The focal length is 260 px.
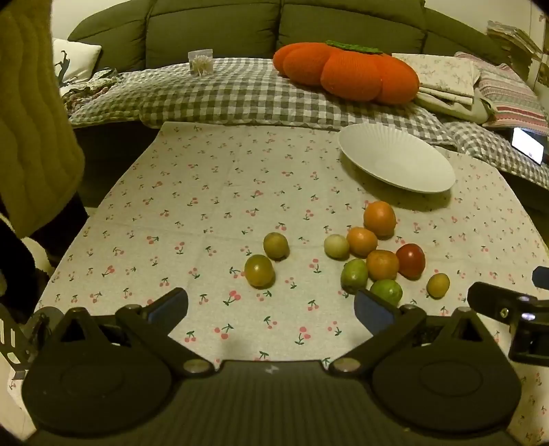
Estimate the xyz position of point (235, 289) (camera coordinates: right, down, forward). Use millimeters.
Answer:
(-35, 58, 246)

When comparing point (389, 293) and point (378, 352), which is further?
point (389, 293)

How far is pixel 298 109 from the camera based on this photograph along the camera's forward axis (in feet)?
1.56

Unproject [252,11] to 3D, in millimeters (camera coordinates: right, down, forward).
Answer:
(-74, -853, 721)

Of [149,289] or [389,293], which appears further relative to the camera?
[149,289]

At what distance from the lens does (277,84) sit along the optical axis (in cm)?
50.7

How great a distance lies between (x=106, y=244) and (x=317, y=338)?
272 millimetres

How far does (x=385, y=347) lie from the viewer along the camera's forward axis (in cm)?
6.6

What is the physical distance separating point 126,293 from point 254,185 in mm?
222

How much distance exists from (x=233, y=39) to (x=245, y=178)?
2.574 ft

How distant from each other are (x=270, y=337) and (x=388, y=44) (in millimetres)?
1049

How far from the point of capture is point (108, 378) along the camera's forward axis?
0.154 feet

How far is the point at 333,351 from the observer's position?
0.664ft

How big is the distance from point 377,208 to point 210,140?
1.076ft

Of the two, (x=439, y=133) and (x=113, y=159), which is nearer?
(x=439, y=133)

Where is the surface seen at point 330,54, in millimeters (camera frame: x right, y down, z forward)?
(128, -379, 446)

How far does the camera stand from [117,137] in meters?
0.53

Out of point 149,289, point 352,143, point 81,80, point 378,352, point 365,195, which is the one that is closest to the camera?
point 378,352

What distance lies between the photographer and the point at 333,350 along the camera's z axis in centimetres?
20.3

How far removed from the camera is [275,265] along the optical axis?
269 mm

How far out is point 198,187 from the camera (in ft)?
1.16

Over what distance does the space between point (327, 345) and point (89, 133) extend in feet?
2.37

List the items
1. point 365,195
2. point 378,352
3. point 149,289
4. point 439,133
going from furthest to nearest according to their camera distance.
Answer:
1. point 439,133
2. point 365,195
3. point 149,289
4. point 378,352
